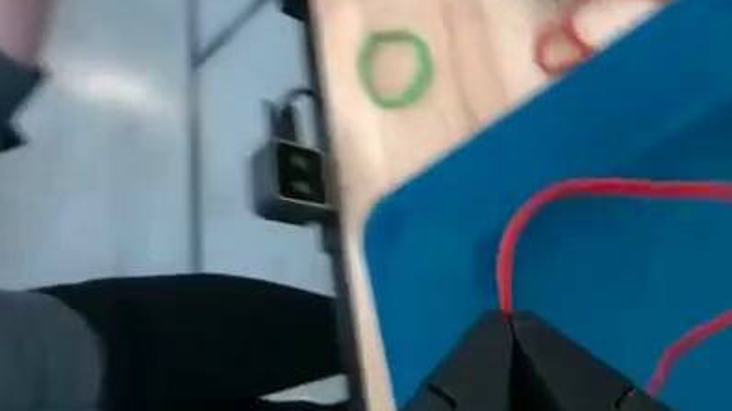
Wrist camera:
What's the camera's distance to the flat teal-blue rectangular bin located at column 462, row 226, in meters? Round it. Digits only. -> 0.29
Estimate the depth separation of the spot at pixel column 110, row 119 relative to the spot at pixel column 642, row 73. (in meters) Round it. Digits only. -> 2.96
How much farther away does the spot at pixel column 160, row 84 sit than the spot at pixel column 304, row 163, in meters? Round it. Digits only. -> 2.44
